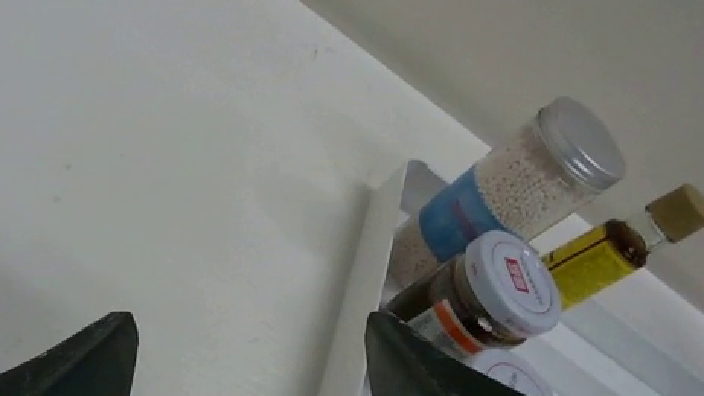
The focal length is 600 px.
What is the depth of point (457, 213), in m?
0.371
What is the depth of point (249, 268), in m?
0.355
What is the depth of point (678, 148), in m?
0.589
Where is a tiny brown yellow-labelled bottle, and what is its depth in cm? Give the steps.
Location: (611, 250)
Opposite edges: (616, 220), (642, 265)
Size in the image = √((642 − 616)² + (265 − 220)²) = 52 px
Physical size ≈ 3.3 cm
Depth = focal length × physical size ÷ size in the image = 600 × 3.3 ÷ 52 = 38.1 cm
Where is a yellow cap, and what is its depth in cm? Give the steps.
Location: (683, 212)
Opposite edges: (671, 192), (692, 231)
Size in the image = √((692 − 671)² + (231 − 192)²) = 44 px
Physical size ≈ 2.6 cm
Depth = focal length × physical size ÷ size in the image = 600 × 2.6 ÷ 44 = 35.5 cm
